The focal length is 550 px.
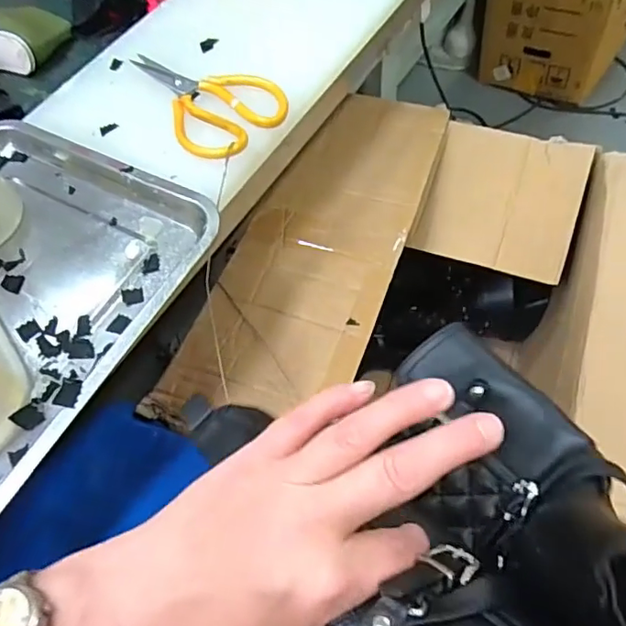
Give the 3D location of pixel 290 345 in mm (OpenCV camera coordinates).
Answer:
(-23, 32, 552)

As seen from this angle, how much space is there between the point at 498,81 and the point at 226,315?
1.42 meters

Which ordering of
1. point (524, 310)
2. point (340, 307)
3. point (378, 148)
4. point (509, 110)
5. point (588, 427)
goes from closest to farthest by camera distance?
point (588, 427) → point (340, 307) → point (378, 148) → point (524, 310) → point (509, 110)

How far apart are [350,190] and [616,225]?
0.29 meters

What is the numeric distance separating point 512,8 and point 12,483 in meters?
1.61

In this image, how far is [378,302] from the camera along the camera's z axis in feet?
1.87

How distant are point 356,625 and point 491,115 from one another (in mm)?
1721

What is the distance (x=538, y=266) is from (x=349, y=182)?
239 mm

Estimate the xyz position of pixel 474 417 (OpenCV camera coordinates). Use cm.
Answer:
(6.1, 4.0, 21.0)

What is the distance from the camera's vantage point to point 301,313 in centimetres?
57.2

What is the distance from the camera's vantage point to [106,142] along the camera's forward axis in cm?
54.6

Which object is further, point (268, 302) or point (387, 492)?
point (268, 302)

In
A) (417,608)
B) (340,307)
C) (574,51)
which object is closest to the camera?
(417,608)

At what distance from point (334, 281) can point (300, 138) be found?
0.512 feet

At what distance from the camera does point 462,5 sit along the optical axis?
1.58 metres

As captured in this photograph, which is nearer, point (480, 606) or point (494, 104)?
point (480, 606)

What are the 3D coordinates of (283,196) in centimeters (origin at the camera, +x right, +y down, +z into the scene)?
(-3.5, -14.0, 66.4)

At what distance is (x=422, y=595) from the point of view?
0.20 m

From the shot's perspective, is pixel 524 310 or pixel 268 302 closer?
pixel 268 302

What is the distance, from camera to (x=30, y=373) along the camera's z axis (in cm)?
42.0

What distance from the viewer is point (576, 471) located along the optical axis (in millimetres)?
238

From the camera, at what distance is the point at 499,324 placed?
0.80 m

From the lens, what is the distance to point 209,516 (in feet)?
0.66
